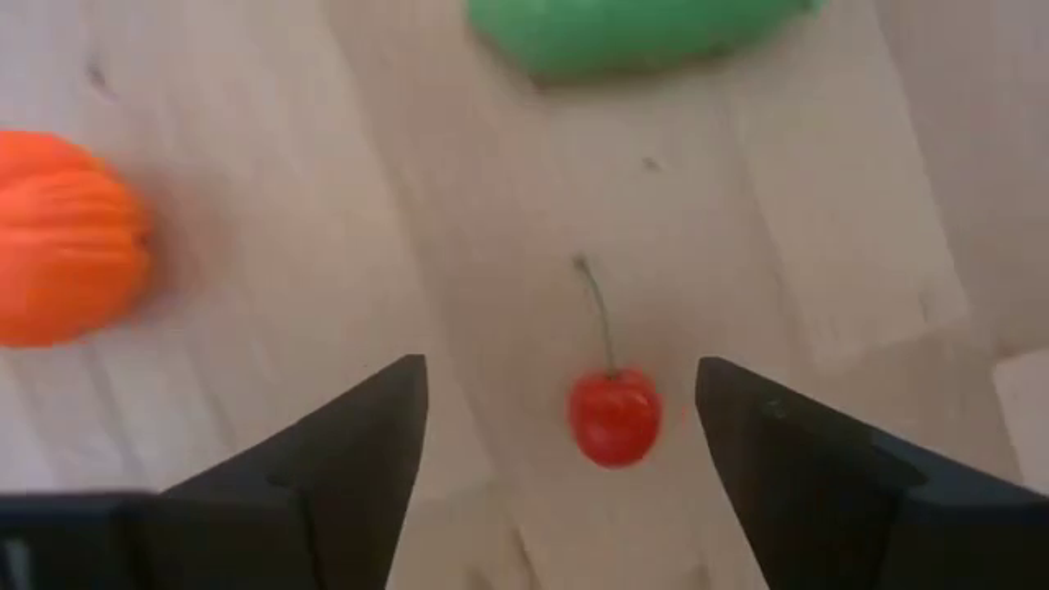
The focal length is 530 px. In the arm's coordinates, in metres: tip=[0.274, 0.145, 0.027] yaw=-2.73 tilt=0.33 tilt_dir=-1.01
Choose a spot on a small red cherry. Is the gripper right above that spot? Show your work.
Small red cherry: at (617, 415)
Going straight down, the gripper lands at: (566, 352)
Gap right in the picture ≈ 0.012 m
Gap up in the picture ≈ -0.014 m
Picture right, in the arm's axes = (cos(yaw), sin(yaw)) = (cos(-2.73), sin(-2.73)) = (-0.916, -0.400)
Picture up, in the arm's axes = (-sin(yaw), cos(yaw)) = (0.400, -0.916)
Move = gap right × picture right + gap up × picture up = 0.012 × (-0.916, -0.400) + (-0.014) × (0.400, -0.916) = (-0.017, 0.008) m
New position = tip + move = (0.274, 0.145) + (-0.017, 0.008) = (0.257, 0.153) m
Length of the move = √((-0.017)² + 0.008²) = 0.019 m
Lined up (within 0.02 m)? 0.019 < 0.02, so yes
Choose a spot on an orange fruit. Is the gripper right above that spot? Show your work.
Orange fruit: at (68, 238)
Going straight down, the gripper lands at: (566, 352)
Gap right in the picture ≈ -0.113 m
Gap up in the picture ≈ 0.029 m
Picture right, in the arm's axes = (cos(yaw), sin(yaw)) = (cos(-2.73), sin(-2.73)) = (-0.916, -0.400)
Picture up, in the arm's axes = (-sin(yaw), cos(yaw)) = (0.400, -0.916)
Move = gap right × picture right + gap up × picture up = -0.113 × (-0.916, -0.400) + 0.029 × (0.400, -0.916) = (0.115, 0.019) m
New position = tip + move = (0.274, 0.145) + (0.115, 0.019) = (0.389, 0.164) m
Length of the move = √(0.115² + 0.019²) = 0.117 m
Lined up (within 0.02 m)? 0.117 ≥ 0.02, so no
